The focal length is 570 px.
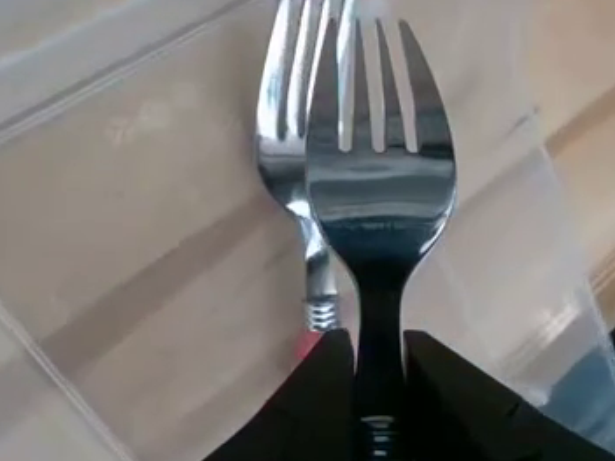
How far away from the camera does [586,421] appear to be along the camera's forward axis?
237 mm

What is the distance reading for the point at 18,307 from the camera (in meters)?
0.147

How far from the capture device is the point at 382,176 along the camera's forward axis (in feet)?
0.332

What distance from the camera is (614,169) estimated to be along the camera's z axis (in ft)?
0.760

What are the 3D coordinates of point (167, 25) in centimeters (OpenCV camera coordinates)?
(-3.6, -5.3, 15.3)

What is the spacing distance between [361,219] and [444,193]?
15 millimetres

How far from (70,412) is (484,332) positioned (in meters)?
0.145

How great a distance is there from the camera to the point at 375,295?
96 millimetres

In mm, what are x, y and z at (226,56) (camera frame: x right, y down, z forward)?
(-22, -48, 160)

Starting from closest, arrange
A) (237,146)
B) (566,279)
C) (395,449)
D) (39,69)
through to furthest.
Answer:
(395,449) → (39,69) → (237,146) → (566,279)

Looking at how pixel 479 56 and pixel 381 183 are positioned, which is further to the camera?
pixel 479 56

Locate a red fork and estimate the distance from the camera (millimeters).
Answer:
(370, 184), 101 millimeters

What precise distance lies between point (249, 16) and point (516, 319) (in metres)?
0.149

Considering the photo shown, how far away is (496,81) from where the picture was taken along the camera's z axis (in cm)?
19.9

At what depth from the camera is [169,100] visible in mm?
155

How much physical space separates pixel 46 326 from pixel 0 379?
1.7cm

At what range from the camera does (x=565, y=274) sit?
0.228 metres
